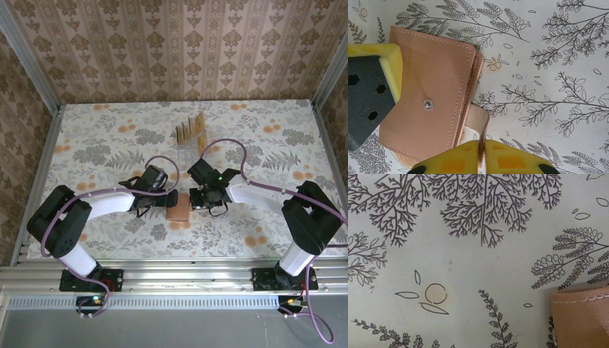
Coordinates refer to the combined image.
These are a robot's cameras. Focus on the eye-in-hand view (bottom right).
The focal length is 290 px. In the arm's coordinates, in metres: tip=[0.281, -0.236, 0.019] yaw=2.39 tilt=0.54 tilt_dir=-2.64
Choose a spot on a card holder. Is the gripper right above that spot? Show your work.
Card holder: pixel (590, 344)
Going straight down, the gripper lands at: (468, 341)
Offset right in the image ≈ 0.040 m
Offset up in the image ≈ -0.001 m
Image right, in the arm's axes = (cos(yaw), sin(yaw)) = (cos(2.39), sin(2.39)) = (-0.731, 0.683)
Image up, in the arm's axes = (-sin(yaw), cos(yaw)) = (-0.683, -0.731)
Move = offset right × image right + offset up × image up = 0.040 × (-0.731, 0.683) + (-0.001) × (-0.683, -0.731) = (-0.029, 0.028) m
New position = tip + move = (0.281, -0.236) + (-0.029, 0.028) = (0.252, -0.208) m
Distance to move = √((-0.029)² + 0.028²) = 0.040 m
Lined up (within 0.02 m)? 0.040 ≥ 0.02, so no
